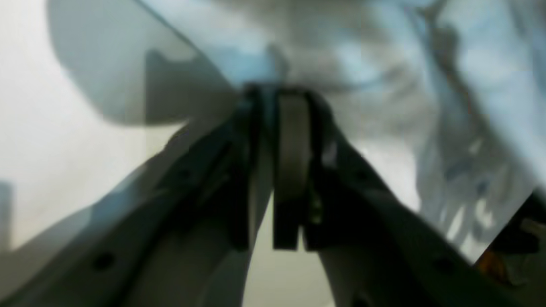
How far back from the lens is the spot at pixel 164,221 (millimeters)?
~71 mm
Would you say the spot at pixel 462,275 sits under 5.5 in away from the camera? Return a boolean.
true
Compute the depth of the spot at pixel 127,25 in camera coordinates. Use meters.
~0.097 m
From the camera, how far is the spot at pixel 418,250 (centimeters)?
~6.4 cm
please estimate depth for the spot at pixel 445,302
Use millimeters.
~54 mm
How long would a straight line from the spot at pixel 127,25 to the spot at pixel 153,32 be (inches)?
~0.3 in
